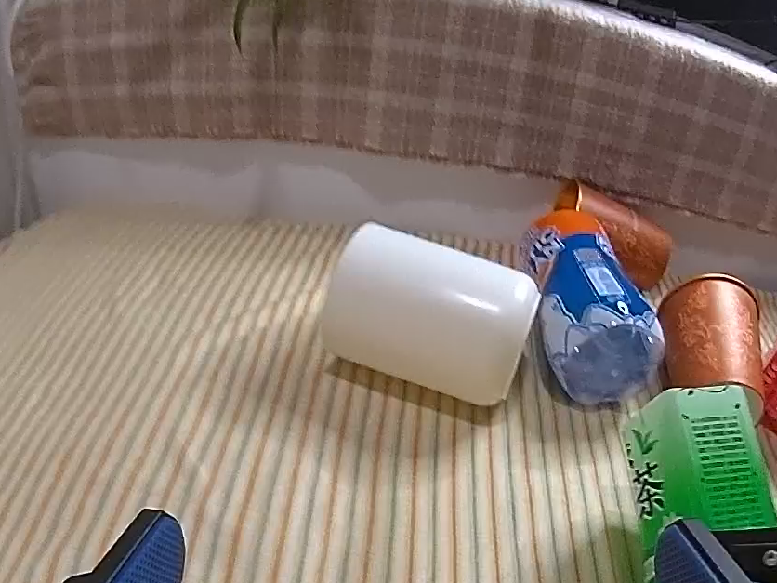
Poking the tapered copper-orange cup seen at column 641, row 245 so it moves toward the image's vertical centre line: left or right side?
(a) right (b) left
(a) right
After rotating this photo by 180 degrees, is the tapered copper-orange cup seen at column 641, row 245 to the right or left of the smooth plastic cylinder cup seen at column 424, row 312?
(a) right (b) left
(b) left
